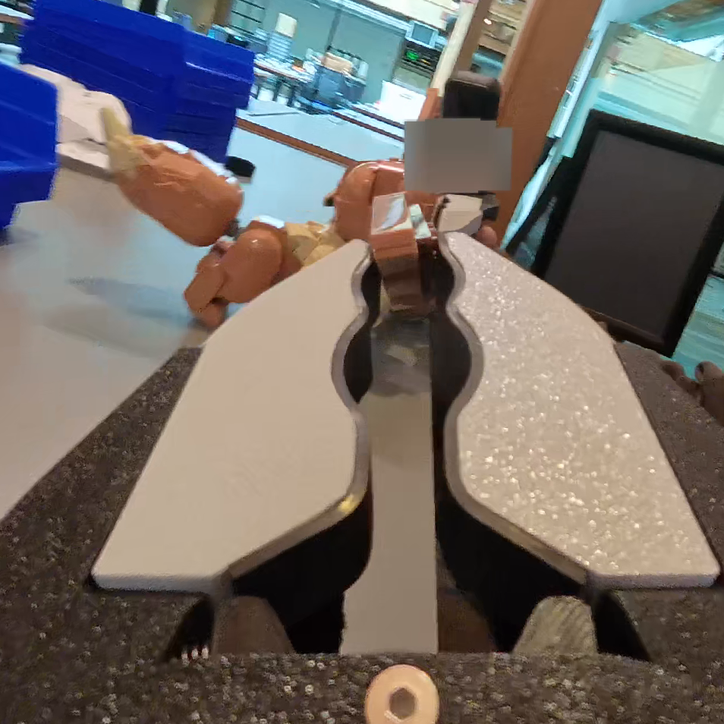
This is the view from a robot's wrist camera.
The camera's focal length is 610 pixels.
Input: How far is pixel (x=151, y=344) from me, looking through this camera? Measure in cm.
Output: Approximately 35.5 centimeters
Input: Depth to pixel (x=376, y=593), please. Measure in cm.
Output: Approximately 24.6 centimeters
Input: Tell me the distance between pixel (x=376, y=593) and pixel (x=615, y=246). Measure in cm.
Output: Approximately 78.7 centimeters
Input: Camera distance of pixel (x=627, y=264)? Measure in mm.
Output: Approximately 879 millimeters
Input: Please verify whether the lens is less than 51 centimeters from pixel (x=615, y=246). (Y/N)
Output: N
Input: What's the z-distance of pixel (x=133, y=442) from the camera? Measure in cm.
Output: Approximately 8.3 centimeters
